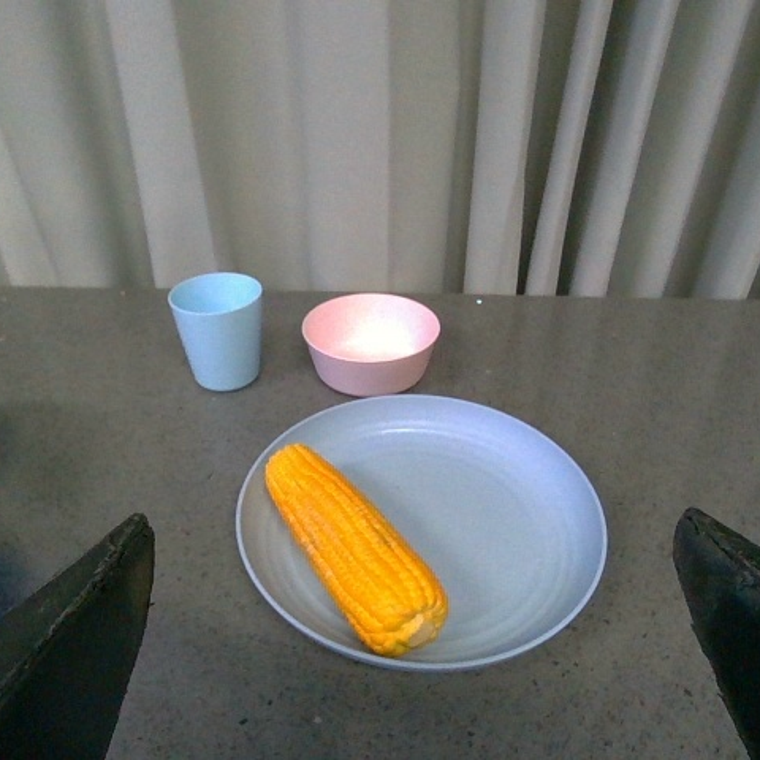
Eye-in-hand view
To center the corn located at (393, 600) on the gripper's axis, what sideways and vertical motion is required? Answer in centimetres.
1 cm to the right; 18 cm down

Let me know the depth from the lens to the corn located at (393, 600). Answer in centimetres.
31 cm

